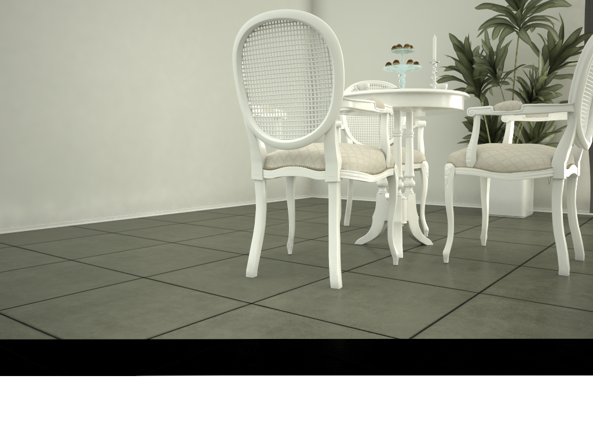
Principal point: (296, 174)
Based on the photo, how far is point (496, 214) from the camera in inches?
167

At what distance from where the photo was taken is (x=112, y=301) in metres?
1.82

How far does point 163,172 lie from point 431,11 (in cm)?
307

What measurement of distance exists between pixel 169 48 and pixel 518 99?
10.4ft

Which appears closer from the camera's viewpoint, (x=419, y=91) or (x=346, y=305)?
(x=346, y=305)

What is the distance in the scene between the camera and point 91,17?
3832 millimetres

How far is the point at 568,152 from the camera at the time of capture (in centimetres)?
219

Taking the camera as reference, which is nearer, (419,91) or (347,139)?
(419,91)

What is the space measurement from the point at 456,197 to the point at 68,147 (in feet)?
11.6

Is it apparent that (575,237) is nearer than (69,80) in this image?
Yes

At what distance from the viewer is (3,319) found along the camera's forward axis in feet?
5.29

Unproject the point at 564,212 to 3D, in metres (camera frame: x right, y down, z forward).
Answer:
(2.33, 0.34, 4.44)

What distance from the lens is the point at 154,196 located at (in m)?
4.33

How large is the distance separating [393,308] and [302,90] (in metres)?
4.44

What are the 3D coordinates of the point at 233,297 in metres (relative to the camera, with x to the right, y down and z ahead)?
(-0.23, 0.45, 1.86)

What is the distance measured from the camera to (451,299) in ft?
5.99

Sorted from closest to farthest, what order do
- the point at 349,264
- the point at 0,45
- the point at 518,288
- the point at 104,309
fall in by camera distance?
the point at 104,309 → the point at 518,288 → the point at 349,264 → the point at 0,45

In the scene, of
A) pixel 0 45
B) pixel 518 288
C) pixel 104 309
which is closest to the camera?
pixel 104 309

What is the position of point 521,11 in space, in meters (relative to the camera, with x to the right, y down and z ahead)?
(1.69, -1.22, 3.84)

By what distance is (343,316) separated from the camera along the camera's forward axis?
1.64 m

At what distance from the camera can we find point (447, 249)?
2.42 metres

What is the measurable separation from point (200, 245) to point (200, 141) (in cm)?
198

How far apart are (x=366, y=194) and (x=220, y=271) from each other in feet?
11.7
